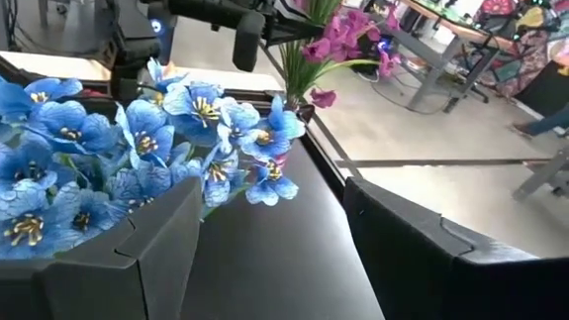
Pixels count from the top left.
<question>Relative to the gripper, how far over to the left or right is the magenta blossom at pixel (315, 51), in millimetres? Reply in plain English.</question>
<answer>66mm right to line up with the magenta blossom at pixel (315, 51).</answer>
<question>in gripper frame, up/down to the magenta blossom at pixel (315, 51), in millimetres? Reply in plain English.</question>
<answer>18mm up in the tool frame.</answer>
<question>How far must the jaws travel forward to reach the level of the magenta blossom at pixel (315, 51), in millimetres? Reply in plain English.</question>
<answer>300mm forward.</answer>
